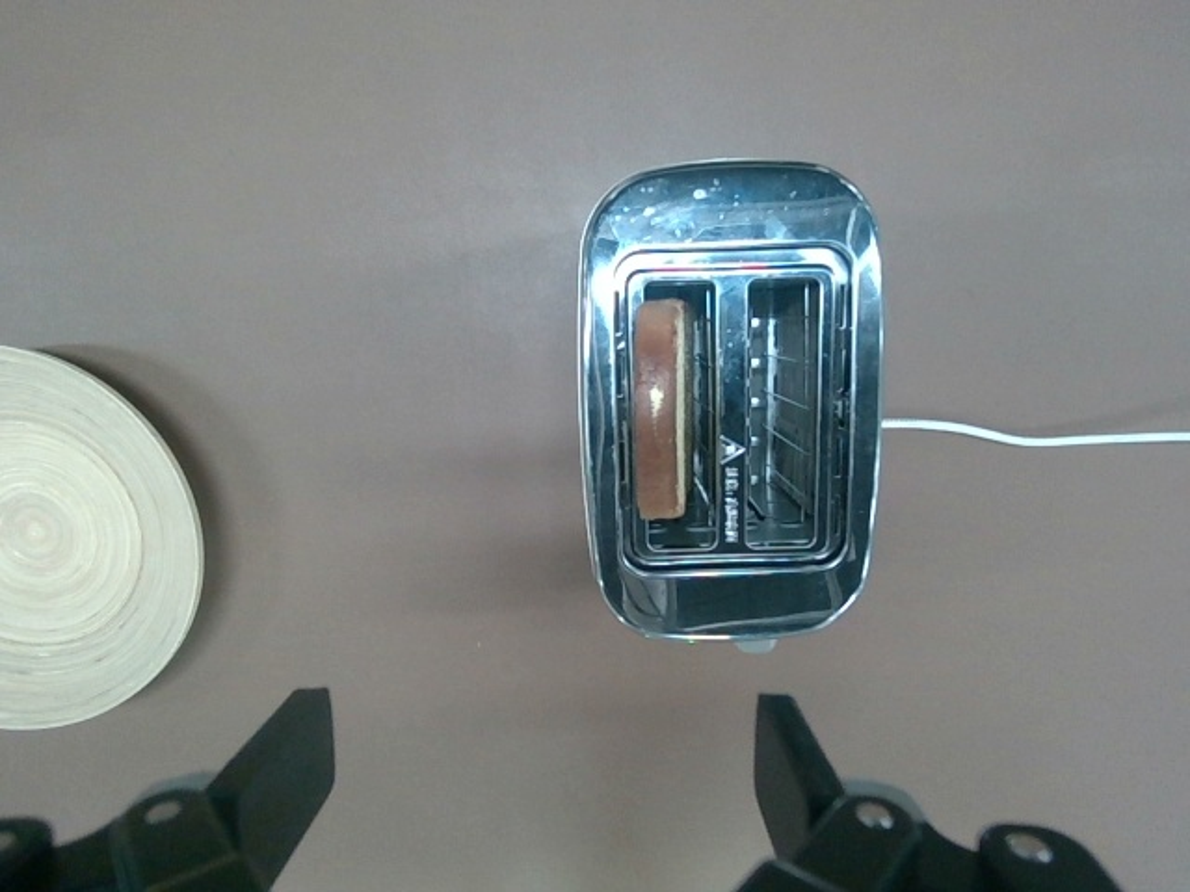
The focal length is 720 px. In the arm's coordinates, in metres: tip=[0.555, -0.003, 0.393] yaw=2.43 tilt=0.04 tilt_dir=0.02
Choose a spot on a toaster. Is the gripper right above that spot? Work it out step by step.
Toaster: at (733, 311)
Going straight down, the gripper lands at: (588, 502)
Error right in the picture ≈ 0.075 m
Error up in the picture ≈ 0.097 m
Picture right, in the arm's axes = (cos(yaw), sin(yaw)) = (cos(2.43), sin(2.43)) = (-0.757, 0.653)
Picture up, in the arm's axes = (-sin(yaw), cos(yaw)) = (-0.653, -0.757)
Move = error right × picture right + error up × picture up = 0.075 × (-0.757, 0.653) + 0.097 × (-0.653, -0.757) = (-0.120, -0.024) m
New position = tip + move = (0.555, -0.003) + (-0.120, -0.024) = (0.435, -0.027) m
Length of the move = √((-0.120)² + (-0.024)²) = 0.122 m
Lined up (within 0.02 m)? 0.122 ≥ 0.02, so no
